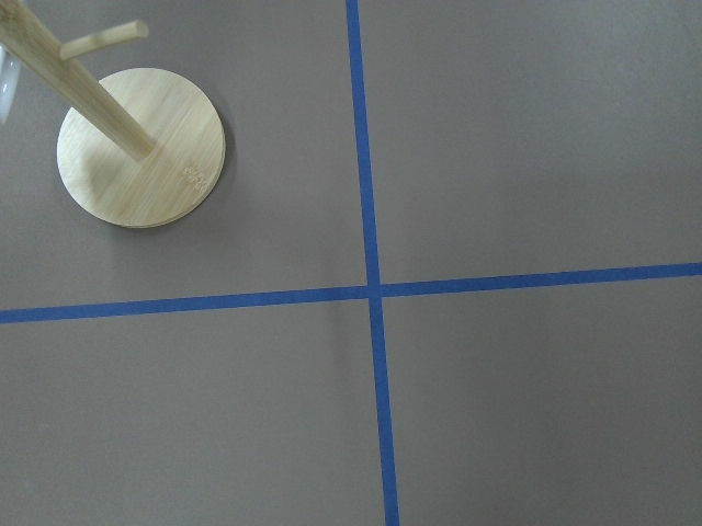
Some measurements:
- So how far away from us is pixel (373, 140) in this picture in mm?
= 408
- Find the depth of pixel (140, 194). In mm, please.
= 389
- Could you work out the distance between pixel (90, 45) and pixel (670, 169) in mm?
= 416
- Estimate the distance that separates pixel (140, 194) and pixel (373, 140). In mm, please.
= 185
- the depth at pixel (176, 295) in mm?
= 390
